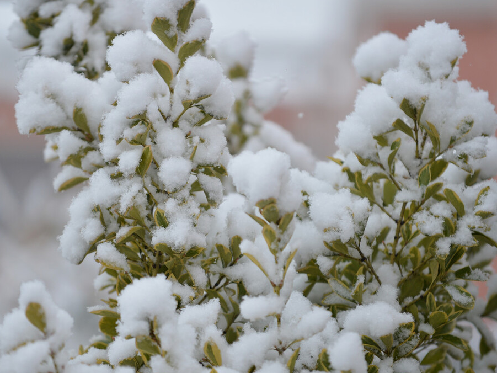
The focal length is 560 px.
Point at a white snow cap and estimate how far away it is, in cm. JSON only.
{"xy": [374, 319], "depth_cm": 44.3}
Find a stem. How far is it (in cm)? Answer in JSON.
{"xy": [397, 231], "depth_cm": 49.3}
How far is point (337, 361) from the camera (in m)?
0.400
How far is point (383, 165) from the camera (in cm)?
49.4
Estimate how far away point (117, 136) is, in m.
0.449
